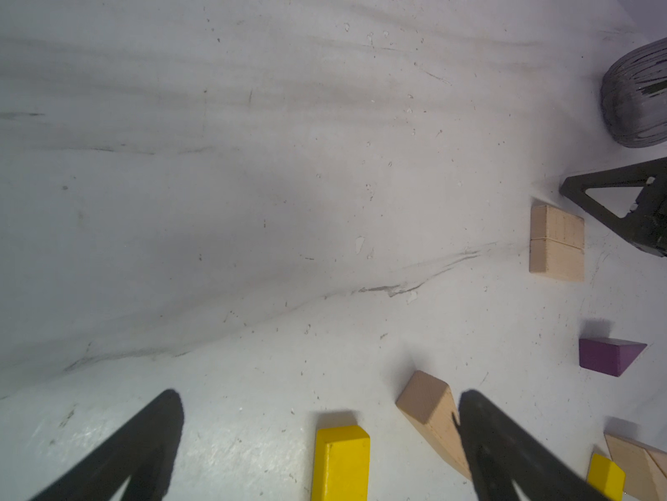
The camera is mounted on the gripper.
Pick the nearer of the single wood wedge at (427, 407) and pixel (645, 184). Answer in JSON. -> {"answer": "single wood wedge at (427, 407)"}
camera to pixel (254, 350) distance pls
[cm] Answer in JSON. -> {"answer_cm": 15}
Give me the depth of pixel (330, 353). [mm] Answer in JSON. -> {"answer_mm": 173}
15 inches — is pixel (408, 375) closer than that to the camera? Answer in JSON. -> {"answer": true}
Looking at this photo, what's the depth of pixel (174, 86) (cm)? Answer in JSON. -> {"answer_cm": 14}
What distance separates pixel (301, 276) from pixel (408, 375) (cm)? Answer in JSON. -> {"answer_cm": 10}
